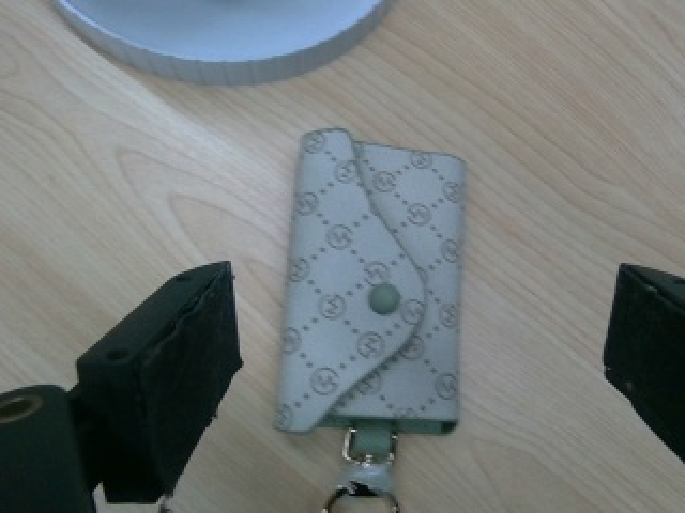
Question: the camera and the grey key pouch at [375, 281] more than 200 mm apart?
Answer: no

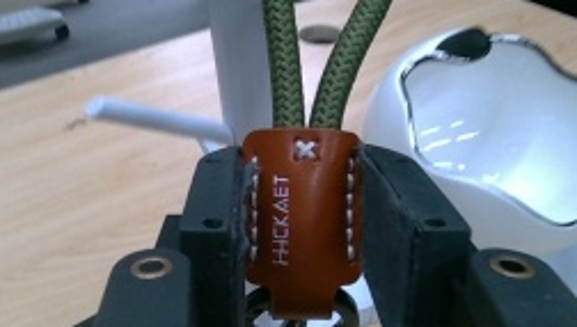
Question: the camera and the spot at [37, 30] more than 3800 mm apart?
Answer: no

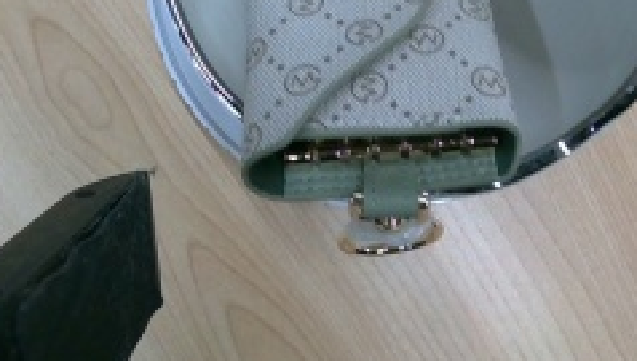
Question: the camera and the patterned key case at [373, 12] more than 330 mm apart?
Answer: no

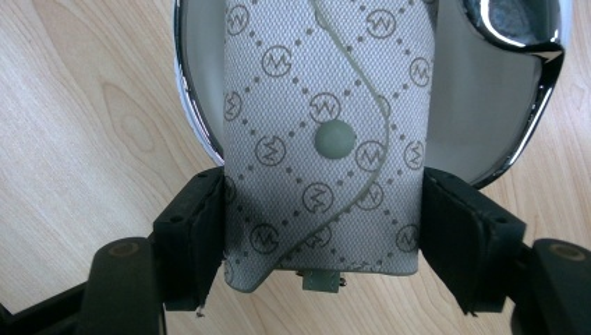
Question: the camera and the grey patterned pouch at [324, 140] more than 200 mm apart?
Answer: no

